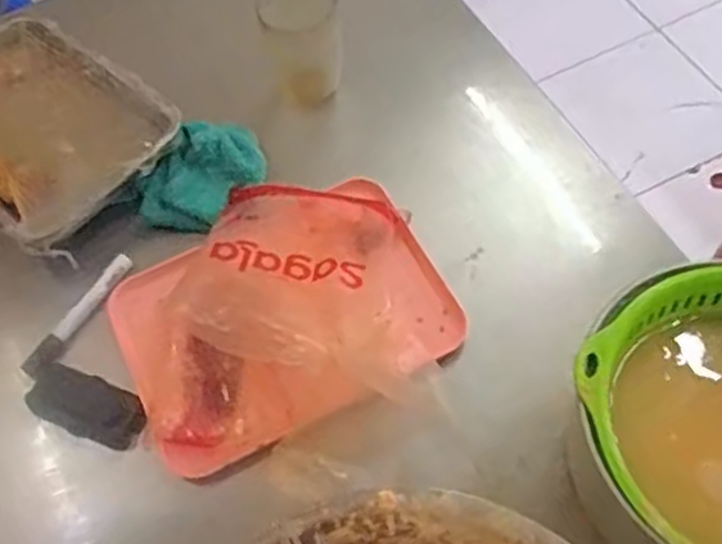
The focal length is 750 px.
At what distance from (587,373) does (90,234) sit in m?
0.523

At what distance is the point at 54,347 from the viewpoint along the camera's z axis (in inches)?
28.64

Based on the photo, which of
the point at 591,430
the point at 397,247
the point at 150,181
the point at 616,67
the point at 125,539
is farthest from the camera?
the point at 616,67

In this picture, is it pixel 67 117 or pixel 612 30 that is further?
pixel 612 30

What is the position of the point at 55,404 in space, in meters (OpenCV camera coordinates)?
(-0.280, 0.122, 0.687)

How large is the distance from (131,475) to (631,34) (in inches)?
77.95

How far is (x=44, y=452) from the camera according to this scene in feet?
2.227

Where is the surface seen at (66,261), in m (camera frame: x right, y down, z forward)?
(-0.303, -0.011, 0.766)

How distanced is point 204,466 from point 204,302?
0.146 m

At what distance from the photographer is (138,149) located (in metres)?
0.775

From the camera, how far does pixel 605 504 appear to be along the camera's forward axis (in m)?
0.636

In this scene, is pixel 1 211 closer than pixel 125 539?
No

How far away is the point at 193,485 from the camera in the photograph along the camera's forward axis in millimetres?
659

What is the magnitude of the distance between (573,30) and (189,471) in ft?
6.280

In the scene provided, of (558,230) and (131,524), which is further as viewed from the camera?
(558,230)

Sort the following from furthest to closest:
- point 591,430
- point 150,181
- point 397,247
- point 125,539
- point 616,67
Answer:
point 616,67
point 150,181
point 397,247
point 125,539
point 591,430

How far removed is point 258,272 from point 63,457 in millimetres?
242

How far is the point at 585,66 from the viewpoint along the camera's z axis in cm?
212.6

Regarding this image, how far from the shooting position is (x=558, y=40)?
2.169 m

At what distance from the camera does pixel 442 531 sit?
1.803 feet

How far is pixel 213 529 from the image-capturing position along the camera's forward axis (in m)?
0.648

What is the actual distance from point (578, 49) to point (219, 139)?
5.442 ft

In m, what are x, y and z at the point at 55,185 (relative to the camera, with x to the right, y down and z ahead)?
(-0.321, -0.091, 0.785)
